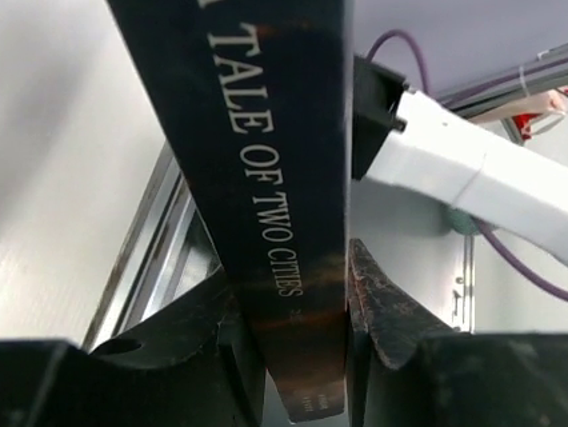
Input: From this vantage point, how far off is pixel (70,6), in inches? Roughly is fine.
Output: 14 in
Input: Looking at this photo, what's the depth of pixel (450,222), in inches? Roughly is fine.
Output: 33 in
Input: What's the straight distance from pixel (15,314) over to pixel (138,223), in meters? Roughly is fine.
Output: 0.10 m
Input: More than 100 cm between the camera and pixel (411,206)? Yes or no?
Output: no
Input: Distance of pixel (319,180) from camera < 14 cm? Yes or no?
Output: yes
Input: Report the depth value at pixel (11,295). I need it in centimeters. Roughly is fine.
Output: 30 cm
